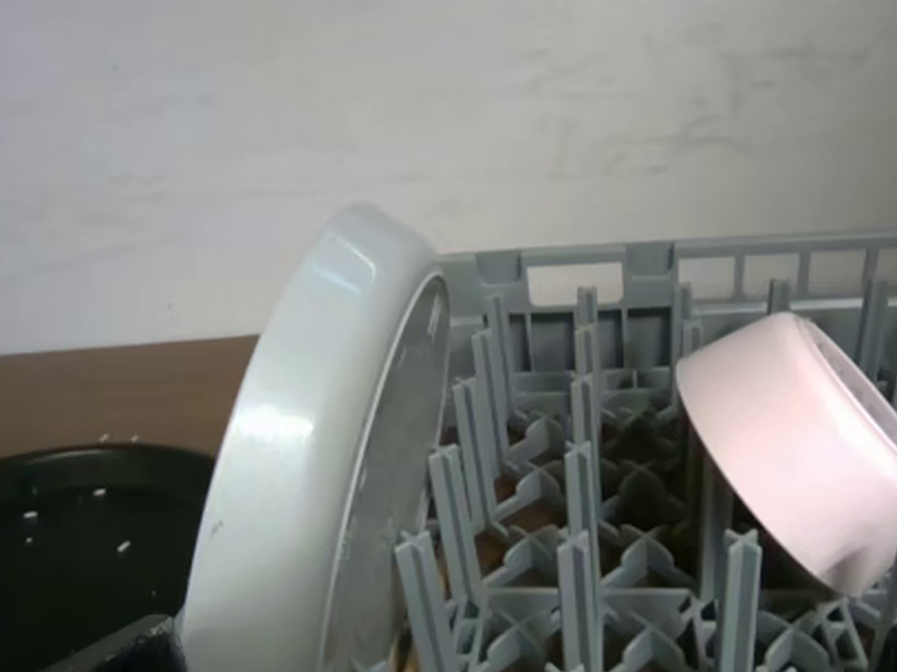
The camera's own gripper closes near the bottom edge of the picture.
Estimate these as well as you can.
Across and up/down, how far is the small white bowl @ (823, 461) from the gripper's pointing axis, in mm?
right 107; down 57
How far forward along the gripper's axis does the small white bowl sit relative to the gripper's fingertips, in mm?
151
